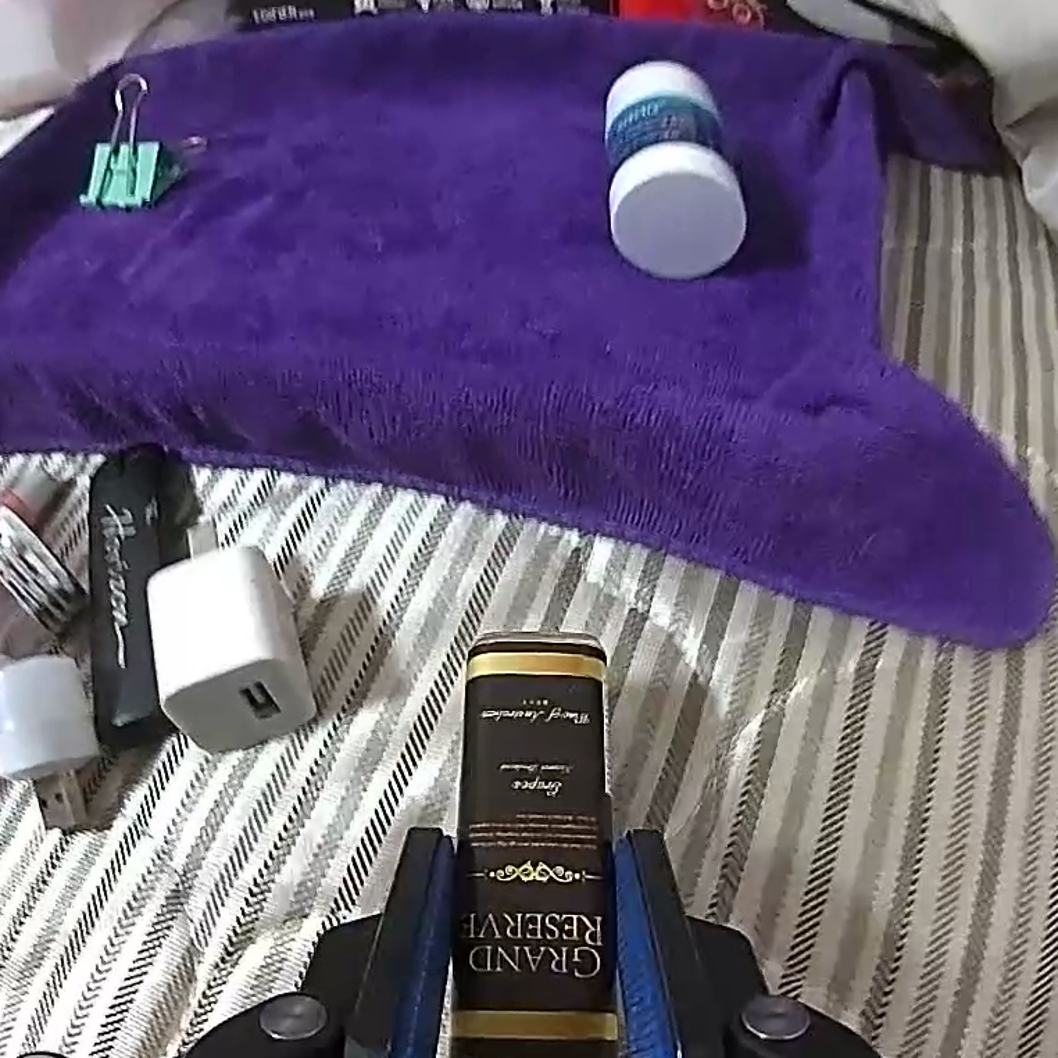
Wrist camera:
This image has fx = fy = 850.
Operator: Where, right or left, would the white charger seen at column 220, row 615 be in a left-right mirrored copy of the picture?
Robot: Right
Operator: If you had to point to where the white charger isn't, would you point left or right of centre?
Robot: Right
